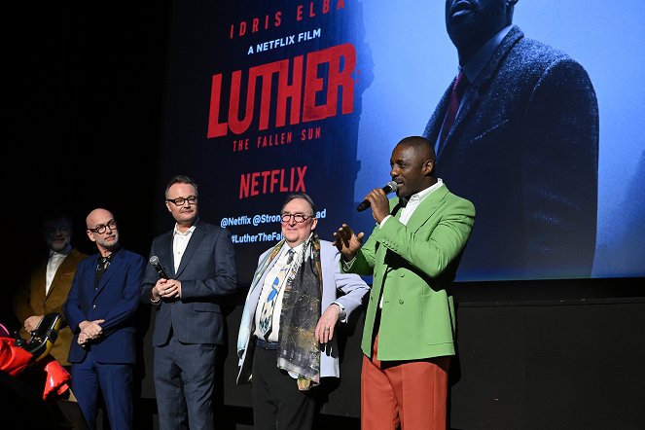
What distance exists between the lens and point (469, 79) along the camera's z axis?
13.4 feet

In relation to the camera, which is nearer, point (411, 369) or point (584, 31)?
point (411, 369)

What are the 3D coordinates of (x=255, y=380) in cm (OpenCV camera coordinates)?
(-28, 70, 353)

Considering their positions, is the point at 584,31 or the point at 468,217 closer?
the point at 468,217

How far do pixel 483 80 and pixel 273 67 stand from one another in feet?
4.81

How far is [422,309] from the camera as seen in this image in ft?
9.52

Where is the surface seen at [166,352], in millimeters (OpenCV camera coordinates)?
(-742, 656, 3957)

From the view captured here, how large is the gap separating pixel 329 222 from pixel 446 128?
33.1 inches

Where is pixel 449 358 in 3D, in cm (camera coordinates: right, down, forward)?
(46, 52, 299)

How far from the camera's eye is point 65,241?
4.91 m

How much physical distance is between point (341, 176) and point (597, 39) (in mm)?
1516

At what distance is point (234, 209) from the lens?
198 inches

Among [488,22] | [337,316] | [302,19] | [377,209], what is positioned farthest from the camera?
[302,19]

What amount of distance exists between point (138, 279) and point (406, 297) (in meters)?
1.96

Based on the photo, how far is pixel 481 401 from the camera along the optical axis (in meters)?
3.13

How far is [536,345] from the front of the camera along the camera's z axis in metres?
3.07

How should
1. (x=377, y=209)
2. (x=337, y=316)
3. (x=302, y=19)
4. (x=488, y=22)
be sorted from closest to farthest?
1. (x=377, y=209)
2. (x=337, y=316)
3. (x=488, y=22)
4. (x=302, y=19)

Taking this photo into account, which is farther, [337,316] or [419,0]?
[419,0]

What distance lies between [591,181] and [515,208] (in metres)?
0.37

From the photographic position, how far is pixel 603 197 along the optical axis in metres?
3.58

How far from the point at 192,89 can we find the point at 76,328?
1857mm

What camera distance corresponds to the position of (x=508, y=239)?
3.82 metres

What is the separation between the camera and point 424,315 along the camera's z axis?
290cm
